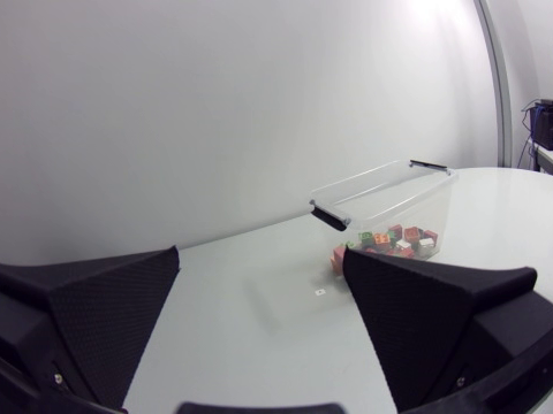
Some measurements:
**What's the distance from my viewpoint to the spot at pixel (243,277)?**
0.600 m

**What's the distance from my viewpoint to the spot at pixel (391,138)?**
0.865 m

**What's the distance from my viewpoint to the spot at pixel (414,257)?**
0.462 m

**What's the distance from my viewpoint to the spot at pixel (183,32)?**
0.598 m

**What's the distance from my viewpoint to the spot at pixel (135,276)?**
0.068 m

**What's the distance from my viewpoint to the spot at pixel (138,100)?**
0.635 m

